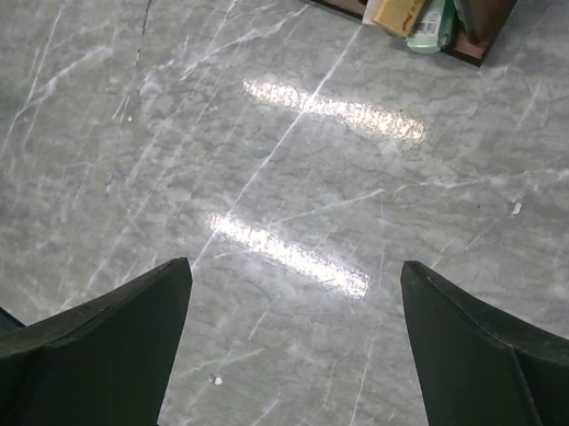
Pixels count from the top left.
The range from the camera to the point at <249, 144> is 0.34 metres.
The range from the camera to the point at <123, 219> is 0.41 metres.
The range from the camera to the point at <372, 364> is 0.29 metres.
